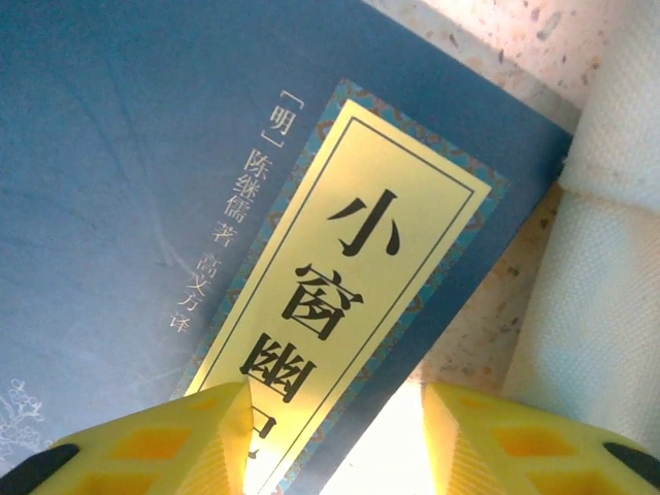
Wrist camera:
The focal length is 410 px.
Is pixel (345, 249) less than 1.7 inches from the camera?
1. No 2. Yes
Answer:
1
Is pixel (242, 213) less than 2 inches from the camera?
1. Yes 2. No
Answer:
2
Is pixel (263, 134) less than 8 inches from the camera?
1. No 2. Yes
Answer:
2
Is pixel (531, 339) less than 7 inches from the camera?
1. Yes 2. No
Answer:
1
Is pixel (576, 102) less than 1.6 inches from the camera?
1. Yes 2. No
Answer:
2
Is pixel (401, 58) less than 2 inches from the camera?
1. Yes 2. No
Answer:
2
